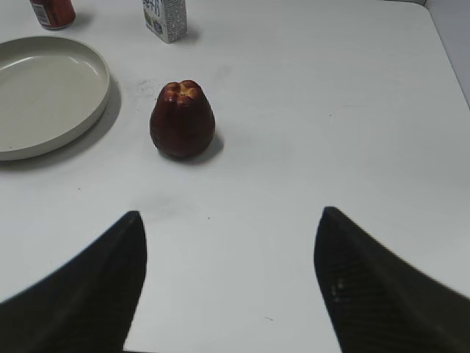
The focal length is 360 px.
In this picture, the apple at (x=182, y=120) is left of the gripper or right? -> left
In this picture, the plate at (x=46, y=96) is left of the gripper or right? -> left
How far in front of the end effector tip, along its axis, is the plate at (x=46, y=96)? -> 35.0cm
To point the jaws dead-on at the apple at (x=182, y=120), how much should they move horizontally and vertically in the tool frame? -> 4.5cm left and 3.5cm down
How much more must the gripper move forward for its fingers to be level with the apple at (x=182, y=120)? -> 24.1cm
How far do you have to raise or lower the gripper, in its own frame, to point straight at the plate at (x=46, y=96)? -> 3.8cm down
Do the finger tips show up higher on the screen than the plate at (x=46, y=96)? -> no
